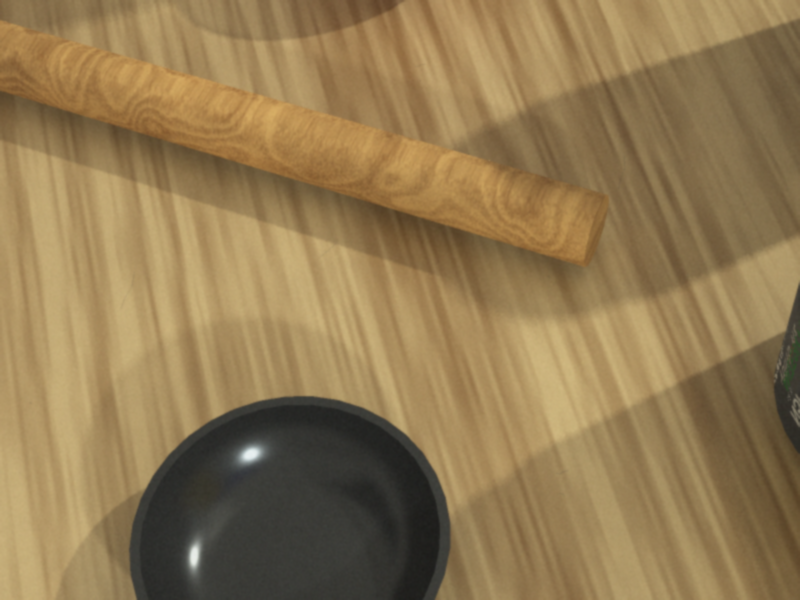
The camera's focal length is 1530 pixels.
### depth from camera for the surface at (703,373)
Give it in m. Round it. Leave out the unit.
0.48

### Measured from the camera, is the surface at (305,12) farther than the surface at (511,565)?
Yes

### depth from camera for the surface at (461,228)
Give it in m. Round it. Leave out the unit.
0.51

### So how far away from us is the surface at (672,181) in this picture in m? Round it. Leave out the unit.
0.52

### Not the pixel distance, the real one: how far is the surface at (461,228) from the surface at (781,71) in m? Round it. Leave out the unit.
0.14

